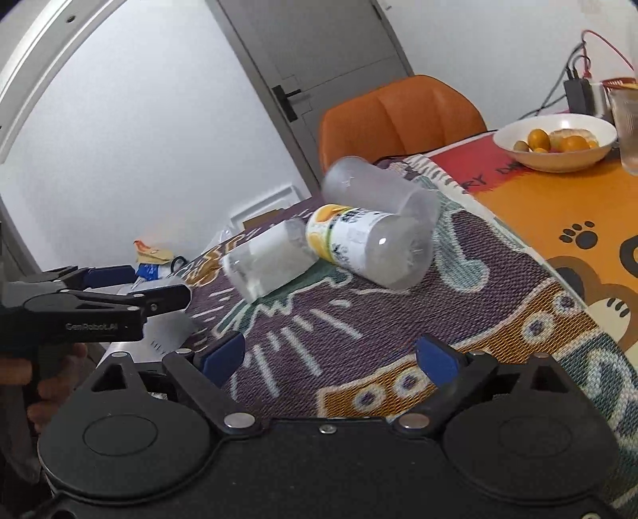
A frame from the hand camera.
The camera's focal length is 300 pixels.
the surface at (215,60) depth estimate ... 134 cm.
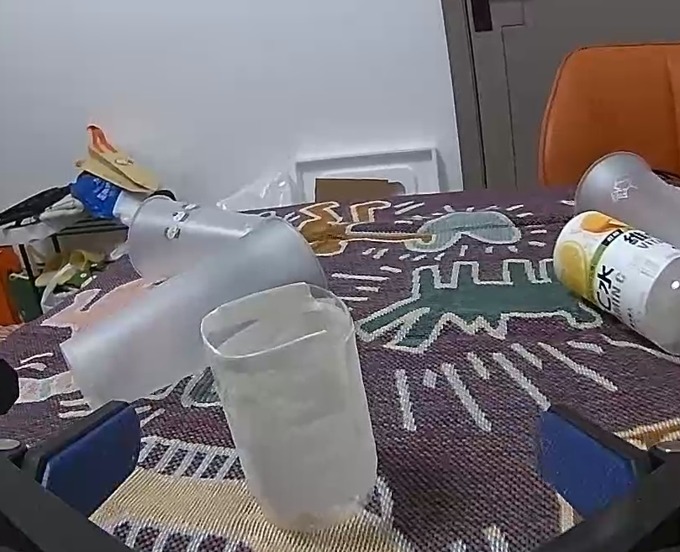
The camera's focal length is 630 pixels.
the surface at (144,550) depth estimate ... 28 cm.
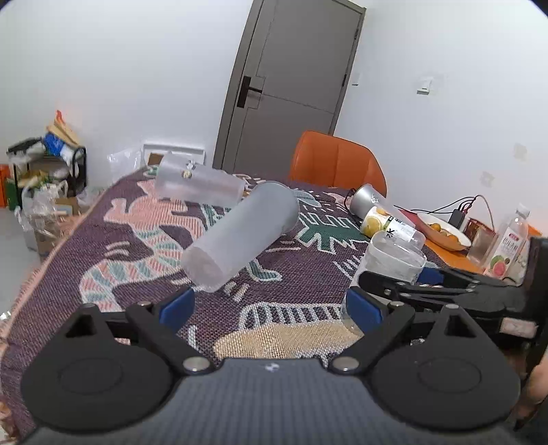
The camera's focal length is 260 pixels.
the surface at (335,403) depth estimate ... 4 cm.
